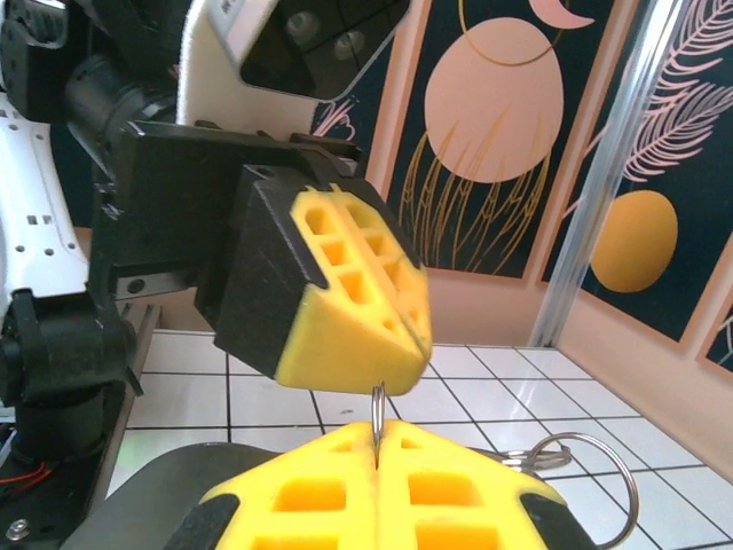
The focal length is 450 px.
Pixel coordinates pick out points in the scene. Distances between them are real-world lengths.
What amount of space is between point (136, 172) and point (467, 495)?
109 millimetres

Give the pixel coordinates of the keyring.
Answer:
[377,410]

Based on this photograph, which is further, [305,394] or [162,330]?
[162,330]

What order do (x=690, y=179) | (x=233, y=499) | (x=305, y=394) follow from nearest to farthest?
(x=233, y=499) < (x=305, y=394) < (x=690, y=179)

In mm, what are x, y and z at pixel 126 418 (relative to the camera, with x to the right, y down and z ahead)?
(-242, 141, 454)

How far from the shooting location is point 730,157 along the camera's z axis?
63.9 cm

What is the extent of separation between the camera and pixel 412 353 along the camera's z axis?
0.398 ft

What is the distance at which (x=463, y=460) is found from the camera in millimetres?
72

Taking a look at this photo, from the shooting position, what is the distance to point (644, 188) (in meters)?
0.760

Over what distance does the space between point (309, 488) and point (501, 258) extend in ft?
2.660

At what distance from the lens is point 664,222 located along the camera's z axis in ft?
2.364

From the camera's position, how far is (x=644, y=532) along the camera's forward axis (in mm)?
451

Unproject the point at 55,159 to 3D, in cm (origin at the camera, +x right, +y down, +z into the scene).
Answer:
(-39.8, -15.4, 57.3)

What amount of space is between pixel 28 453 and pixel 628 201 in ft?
2.931

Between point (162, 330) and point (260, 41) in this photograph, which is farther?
point (162, 330)

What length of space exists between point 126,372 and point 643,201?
0.801 metres

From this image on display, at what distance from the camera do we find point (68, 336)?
329mm

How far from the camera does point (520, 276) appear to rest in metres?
0.864
